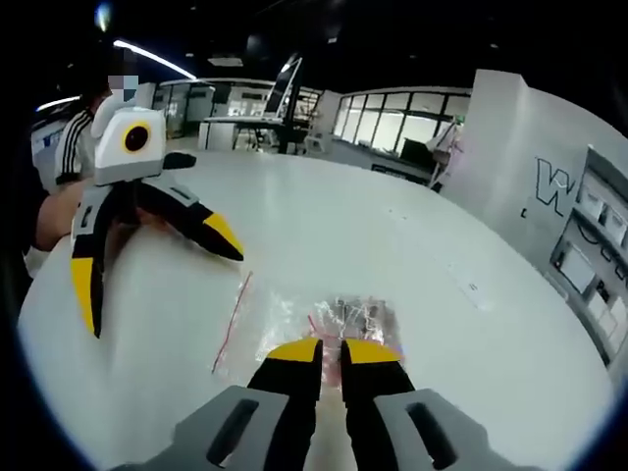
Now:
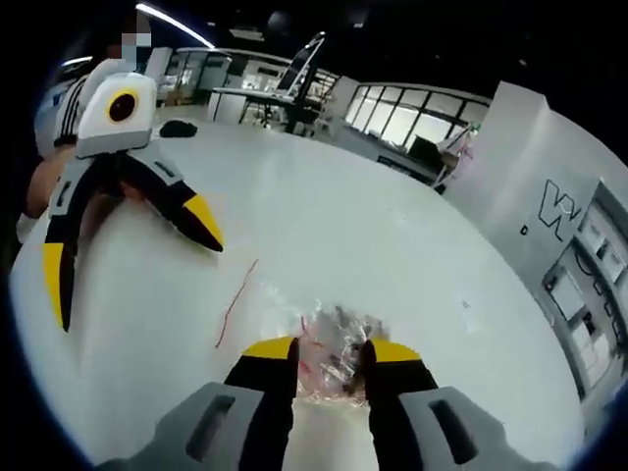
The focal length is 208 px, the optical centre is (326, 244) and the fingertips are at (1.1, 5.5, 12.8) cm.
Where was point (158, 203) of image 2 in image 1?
[178, 224]
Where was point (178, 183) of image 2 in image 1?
[195, 204]
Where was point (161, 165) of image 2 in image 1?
[176, 190]
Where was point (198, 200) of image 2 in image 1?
[216, 218]
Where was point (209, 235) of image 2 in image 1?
[230, 246]
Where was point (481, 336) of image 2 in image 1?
[492, 313]
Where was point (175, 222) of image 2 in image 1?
[196, 239]
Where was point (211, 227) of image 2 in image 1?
[231, 240]
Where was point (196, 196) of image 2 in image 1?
[214, 214]
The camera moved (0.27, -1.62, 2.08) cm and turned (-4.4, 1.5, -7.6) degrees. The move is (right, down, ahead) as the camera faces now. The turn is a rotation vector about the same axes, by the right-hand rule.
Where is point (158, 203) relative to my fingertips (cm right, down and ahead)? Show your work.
Same point in image 1: (178, 224)
Lens distortion: too large to triangulate
Depth by eye ≈ 13.6 cm
Right of the camera ≈ -14.8 cm
Down from the camera ≈ -3.6 cm
Offset = (right, down, depth) − fingertips = (-14.8, -3.6, 13.6) − (1.1, 5.5, 12.8) = (-15.9, -9.1, 0.8) cm
Would closing now pinch that exact spot? no
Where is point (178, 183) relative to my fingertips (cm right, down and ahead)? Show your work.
Same point in image 1: (195, 204)
Lens distortion: too large to triangulate
Depth by eye ≈ 14.2 cm
Right of the camera ≈ -13.0 cm
Down from the camera ≈ -5.4 cm
Offset = (right, down, depth) − fingertips = (-13.0, -5.4, 14.2) − (1.1, 5.5, 12.8) = (-14.1, -10.9, 1.4) cm
Would closing now pinch that exact spot? no
